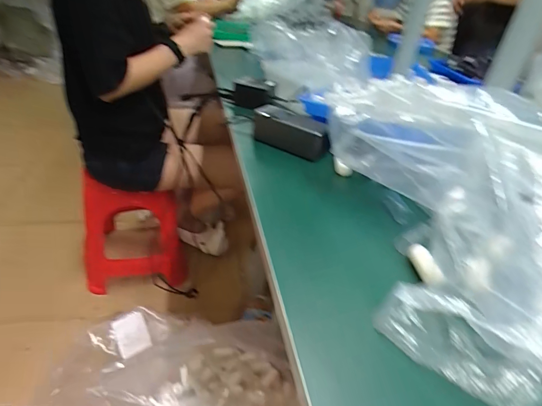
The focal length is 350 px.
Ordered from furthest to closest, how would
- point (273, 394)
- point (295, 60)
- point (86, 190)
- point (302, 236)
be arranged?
point (86, 190)
point (295, 60)
point (273, 394)
point (302, 236)

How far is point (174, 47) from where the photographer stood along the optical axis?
0.780 meters

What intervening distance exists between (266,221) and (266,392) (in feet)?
1.228

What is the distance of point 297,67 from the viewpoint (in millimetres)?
856

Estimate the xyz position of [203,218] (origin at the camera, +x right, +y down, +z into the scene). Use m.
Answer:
(-0.243, 0.055, 1.255)

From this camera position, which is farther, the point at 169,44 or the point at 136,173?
the point at 136,173

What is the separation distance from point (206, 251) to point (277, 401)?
0.678 metres

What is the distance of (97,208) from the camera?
3.395 ft

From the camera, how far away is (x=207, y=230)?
1.287 meters

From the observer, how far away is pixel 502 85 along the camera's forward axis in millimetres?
572

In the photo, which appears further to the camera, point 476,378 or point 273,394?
point 273,394

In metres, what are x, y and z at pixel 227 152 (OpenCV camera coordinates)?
(-0.127, -0.148, 1.028)

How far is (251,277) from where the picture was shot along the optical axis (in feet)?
4.230

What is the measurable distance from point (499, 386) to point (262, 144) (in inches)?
18.02

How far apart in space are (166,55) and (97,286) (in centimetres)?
80.9

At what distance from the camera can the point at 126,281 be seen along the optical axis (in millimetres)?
1204

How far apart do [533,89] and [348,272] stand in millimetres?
890

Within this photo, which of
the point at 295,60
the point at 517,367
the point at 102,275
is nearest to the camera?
the point at 517,367

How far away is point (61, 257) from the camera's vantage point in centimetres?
125.9

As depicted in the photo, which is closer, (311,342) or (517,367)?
(517,367)

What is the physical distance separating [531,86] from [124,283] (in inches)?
56.22

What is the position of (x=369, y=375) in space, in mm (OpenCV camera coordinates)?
(163, 284, 575)

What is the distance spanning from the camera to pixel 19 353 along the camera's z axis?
0.986m
